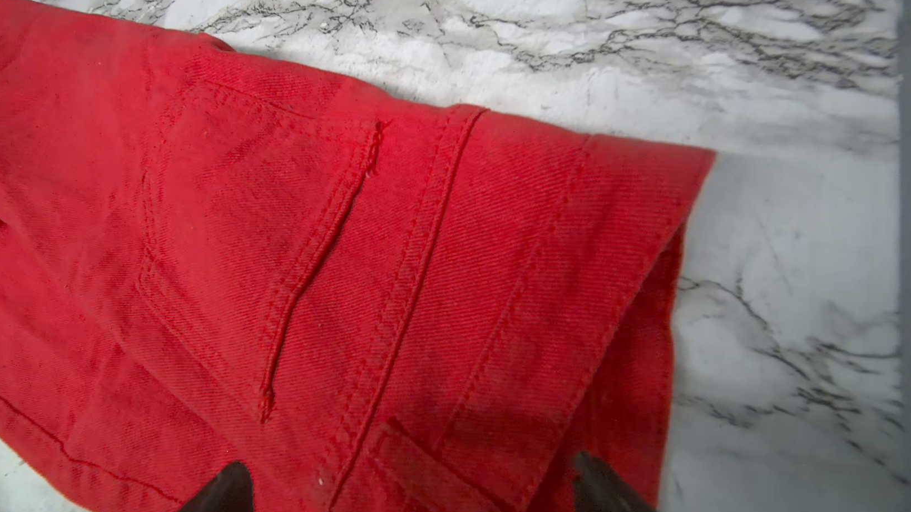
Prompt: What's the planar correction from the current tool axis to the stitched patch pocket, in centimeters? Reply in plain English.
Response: 7.2 centimeters to the left and 4.8 centimeters up should do it.

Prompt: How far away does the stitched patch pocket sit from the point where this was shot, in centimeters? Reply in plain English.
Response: I'd estimate 16.6 centimeters.

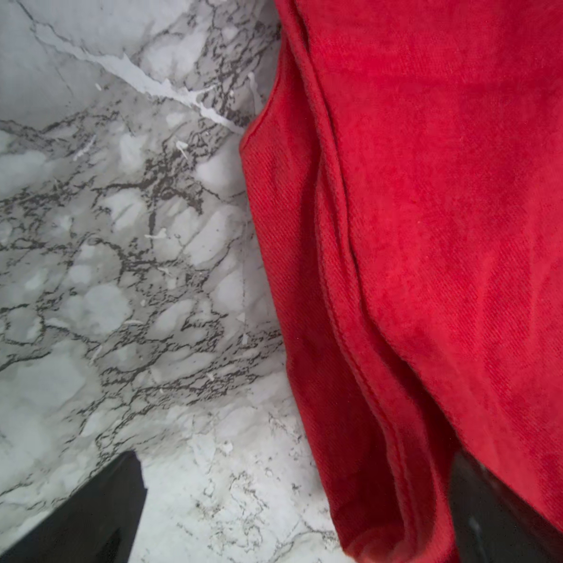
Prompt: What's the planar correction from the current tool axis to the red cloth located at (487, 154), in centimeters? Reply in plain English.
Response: 7.8 centimeters to the right and 7.6 centimeters up should do it.

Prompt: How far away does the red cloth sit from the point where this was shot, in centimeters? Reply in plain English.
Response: I'd estimate 12.4 centimeters.

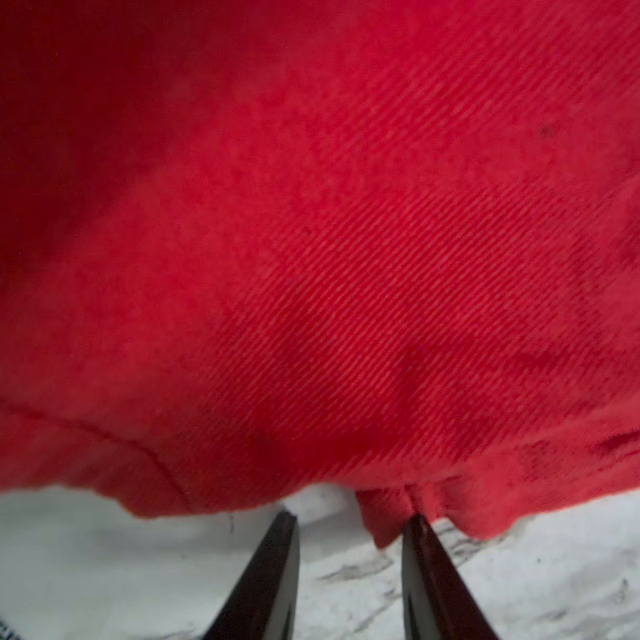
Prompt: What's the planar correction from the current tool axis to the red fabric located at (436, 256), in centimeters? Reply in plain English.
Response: 1.7 centimeters to the right and 6.9 centimeters up should do it.

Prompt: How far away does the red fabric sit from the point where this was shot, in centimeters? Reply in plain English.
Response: I'd estimate 6.7 centimeters.

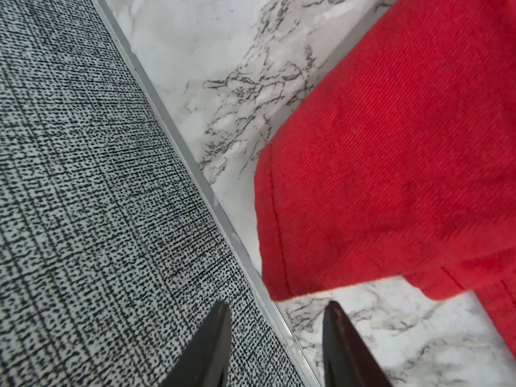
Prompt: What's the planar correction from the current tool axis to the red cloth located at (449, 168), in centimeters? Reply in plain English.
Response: 6.3 centimeters to the right and 4.5 centimeters up should do it.

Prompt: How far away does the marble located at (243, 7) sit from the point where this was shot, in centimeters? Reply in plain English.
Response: I'd estimate 15.5 centimeters.

